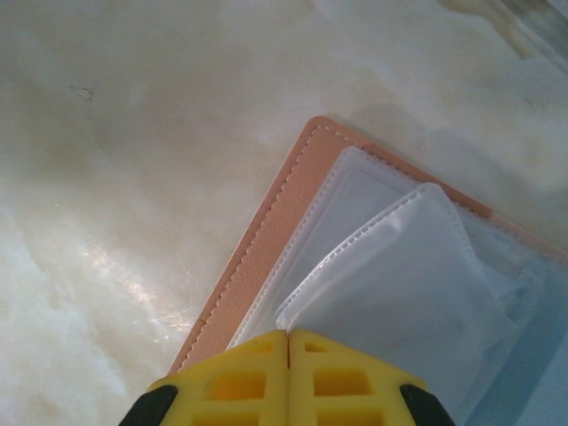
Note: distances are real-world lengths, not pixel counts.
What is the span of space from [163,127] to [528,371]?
13.0 centimetres

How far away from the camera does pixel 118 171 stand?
108mm

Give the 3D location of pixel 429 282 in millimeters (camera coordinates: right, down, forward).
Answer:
(42, 19, 99)

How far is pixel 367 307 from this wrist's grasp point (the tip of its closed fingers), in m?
0.026

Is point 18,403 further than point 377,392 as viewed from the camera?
Yes

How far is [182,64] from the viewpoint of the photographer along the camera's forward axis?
0.107 meters

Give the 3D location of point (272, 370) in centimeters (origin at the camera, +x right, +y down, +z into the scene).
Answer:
(-0.2, 3.0, 6.9)

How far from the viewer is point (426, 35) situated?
104 millimetres

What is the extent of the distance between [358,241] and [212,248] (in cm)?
4.4

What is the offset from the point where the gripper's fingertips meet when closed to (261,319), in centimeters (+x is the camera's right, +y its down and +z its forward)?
(-0.7, -0.4, 1.1)

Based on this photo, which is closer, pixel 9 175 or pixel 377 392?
pixel 377 392

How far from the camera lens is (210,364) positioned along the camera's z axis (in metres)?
0.072

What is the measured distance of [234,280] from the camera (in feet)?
0.343

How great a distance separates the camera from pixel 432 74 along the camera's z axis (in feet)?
0.340

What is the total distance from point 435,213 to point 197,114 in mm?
76

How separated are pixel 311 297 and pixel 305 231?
20 mm

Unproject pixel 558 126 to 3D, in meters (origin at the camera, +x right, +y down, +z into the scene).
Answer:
(0.081, -0.027, 0.102)

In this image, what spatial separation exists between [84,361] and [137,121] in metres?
0.077

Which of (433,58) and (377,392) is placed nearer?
(377,392)

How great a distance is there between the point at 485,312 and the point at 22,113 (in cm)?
15.3

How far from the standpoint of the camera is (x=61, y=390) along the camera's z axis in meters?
0.109

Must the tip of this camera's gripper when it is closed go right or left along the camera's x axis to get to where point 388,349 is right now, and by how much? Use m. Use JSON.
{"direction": "right", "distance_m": 0.030}

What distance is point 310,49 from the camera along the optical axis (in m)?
0.105

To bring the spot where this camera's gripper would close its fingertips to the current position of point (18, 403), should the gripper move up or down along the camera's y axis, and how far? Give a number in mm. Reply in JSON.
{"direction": "down", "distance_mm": 24}

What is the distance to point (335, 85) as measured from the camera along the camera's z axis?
0.105 metres
